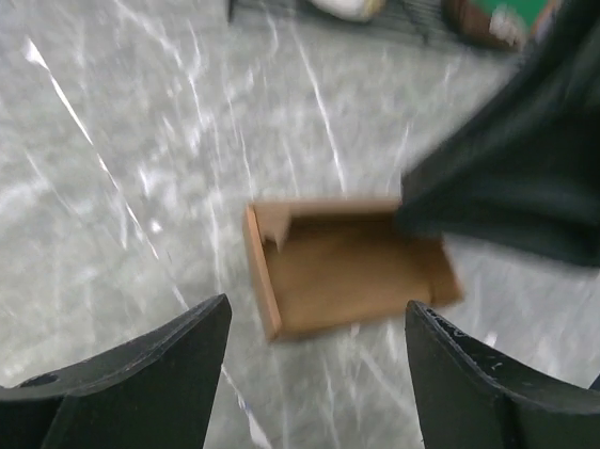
How wide must the gripper open to fit around the sharp brown cardboard paper box? Roughly is fine. Write numbers in words. eight centimetres
